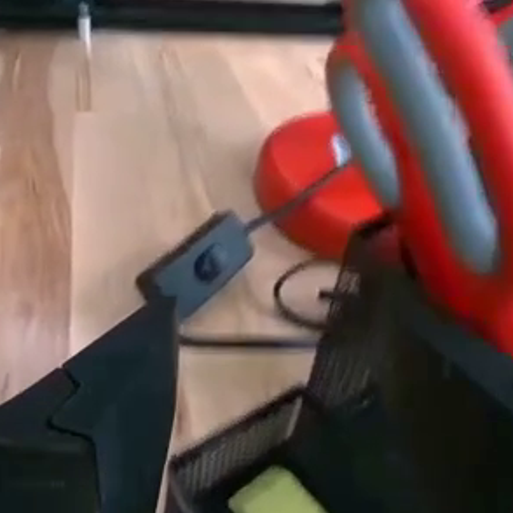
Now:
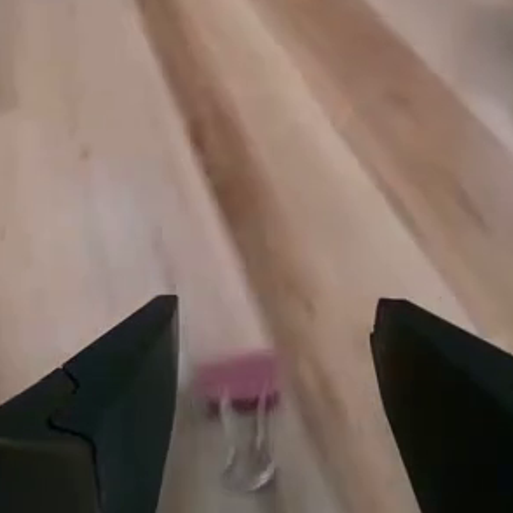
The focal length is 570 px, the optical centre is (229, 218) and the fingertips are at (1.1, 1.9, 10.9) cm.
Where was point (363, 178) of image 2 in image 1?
out of view
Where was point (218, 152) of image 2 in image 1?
out of view
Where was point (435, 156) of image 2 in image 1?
[14, 361]
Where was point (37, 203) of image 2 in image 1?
out of view
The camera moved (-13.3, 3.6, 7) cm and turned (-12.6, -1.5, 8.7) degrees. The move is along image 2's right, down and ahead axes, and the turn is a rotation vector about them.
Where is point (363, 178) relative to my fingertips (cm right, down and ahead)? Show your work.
Same point in image 1: out of view, so can't triangulate
Estimated depth ≈ 15.7 cm
Right of the camera = (x - centre x) * depth / focal length = (363 - 229) * 15.7 / 570 = 3.7 cm
Down from the camera = (y - centre y) * depth / focal length = (178 - 218) * 15.7 / 570 = -1.1 cm
Offset = (right, down, depth) - fingertips = (3.7, -1.1, 15.7) - (1.1, 1.9, 10.9) = (2.6, -3.0, 4.8) cm
Would the fingertips close on that exact spot? no
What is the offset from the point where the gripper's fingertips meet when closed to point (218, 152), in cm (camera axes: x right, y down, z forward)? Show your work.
Same point in image 1: out of view, so can't triangulate
Estimated depth ≈ 16.6 cm
Right of the camera = (x - centre x) * depth / focal length = (218 - 229) * 16.6 / 570 = -0.3 cm
Down from the camera = (y - centre y) * depth / focal length = (152 - 218) * 16.6 / 570 = -1.9 cm
Offset = (right, down, depth) - fingertips = (-0.3, -1.9, 16.6) - (1.1, 1.9, 10.9) = (-1.4, -3.8, 5.7) cm
Would the fingertips close on that exact spot? no
